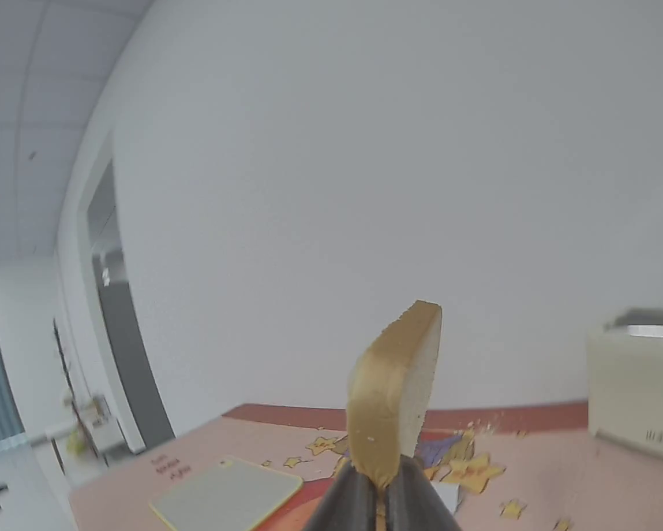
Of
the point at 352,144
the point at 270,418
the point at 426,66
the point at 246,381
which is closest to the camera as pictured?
the point at 426,66

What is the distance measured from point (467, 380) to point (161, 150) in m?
1.378

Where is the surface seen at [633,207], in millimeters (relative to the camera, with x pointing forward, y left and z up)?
(322, -455, 109)

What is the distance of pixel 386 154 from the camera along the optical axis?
57.9cm

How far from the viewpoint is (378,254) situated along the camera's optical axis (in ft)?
1.985

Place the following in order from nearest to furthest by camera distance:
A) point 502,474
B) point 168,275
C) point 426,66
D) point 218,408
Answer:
point 502,474
point 426,66
point 218,408
point 168,275

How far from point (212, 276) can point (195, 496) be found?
0.677 meters

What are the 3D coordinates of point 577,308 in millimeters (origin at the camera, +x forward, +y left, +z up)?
(382, -393, -61)

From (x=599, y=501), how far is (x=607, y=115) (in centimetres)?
54.7

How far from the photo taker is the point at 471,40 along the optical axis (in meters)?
0.453

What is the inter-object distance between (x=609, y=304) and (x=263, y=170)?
812 mm

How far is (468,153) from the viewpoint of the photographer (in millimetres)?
484

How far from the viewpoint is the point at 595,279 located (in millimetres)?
363

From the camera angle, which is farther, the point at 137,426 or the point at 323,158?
the point at 137,426

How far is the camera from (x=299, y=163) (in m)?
0.716

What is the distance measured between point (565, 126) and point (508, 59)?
15.7 centimetres

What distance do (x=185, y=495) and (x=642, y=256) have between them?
0.874 metres

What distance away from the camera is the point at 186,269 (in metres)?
1.088

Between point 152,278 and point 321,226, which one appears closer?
point 321,226

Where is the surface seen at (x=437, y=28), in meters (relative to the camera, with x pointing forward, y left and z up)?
(0.487, -0.183, 0.469)

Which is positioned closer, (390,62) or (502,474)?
(502,474)

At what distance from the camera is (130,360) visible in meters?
2.401

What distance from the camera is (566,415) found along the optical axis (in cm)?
34.8
